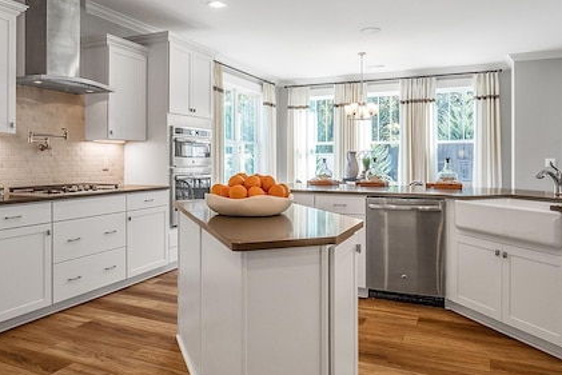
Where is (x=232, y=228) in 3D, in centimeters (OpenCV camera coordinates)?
(-18, 15, 170)

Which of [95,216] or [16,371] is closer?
[16,371]

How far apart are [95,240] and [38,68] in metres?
1.49

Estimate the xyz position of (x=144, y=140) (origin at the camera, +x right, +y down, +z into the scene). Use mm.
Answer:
(-1453, -503, 4743)

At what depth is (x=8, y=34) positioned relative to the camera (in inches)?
128

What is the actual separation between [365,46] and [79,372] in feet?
16.4

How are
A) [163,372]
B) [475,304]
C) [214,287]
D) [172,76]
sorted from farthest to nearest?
[172,76] → [475,304] → [163,372] → [214,287]

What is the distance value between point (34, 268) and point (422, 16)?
14.2 feet

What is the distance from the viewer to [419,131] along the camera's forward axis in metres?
7.37

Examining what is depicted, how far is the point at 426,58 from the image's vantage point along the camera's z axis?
6598mm

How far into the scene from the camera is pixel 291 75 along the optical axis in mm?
7851

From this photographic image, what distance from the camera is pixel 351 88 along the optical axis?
25.7 ft

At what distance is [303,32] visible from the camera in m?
5.27

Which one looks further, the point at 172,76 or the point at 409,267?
the point at 172,76

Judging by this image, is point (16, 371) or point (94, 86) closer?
point (16, 371)

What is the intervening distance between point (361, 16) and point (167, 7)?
2005mm

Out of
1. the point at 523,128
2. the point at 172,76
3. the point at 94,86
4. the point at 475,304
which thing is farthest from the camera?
the point at 523,128

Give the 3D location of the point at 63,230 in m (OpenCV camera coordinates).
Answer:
(-1.69, 0.33, 3.47)

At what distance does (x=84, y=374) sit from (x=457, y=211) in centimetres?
274

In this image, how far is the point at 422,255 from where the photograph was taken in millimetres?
3713

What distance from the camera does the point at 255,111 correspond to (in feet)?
25.5

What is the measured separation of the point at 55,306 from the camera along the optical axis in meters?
3.48

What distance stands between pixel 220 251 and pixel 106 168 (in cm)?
341
